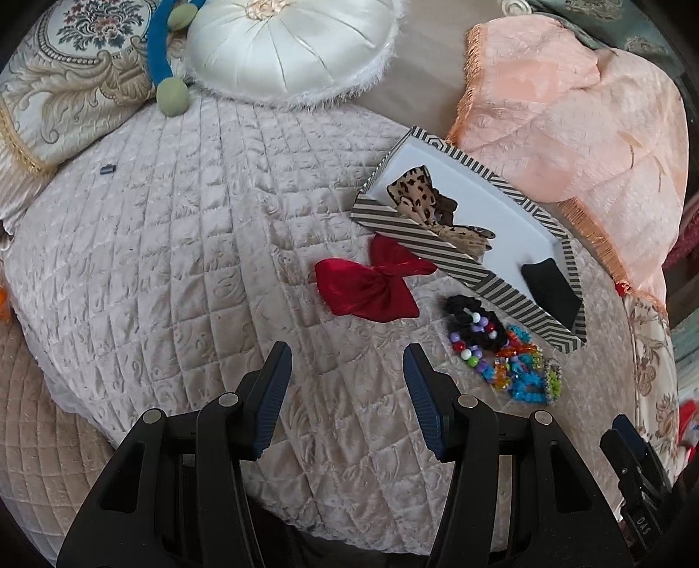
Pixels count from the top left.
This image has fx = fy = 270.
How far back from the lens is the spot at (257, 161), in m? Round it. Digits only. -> 0.28
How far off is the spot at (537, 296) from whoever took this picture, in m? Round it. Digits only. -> 0.28
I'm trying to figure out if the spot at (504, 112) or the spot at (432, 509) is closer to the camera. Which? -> spot at (432, 509)
